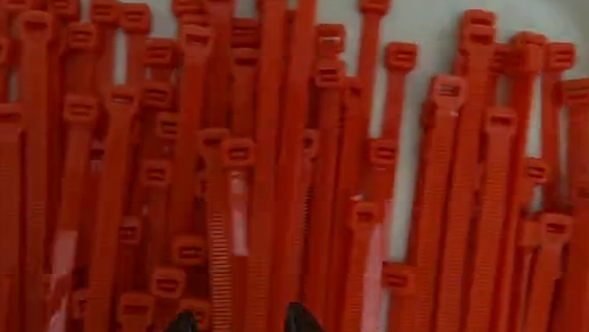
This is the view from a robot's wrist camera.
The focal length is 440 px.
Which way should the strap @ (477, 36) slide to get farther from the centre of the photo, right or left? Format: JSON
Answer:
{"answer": "right"}
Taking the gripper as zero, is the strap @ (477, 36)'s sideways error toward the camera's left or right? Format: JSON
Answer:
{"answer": "right"}
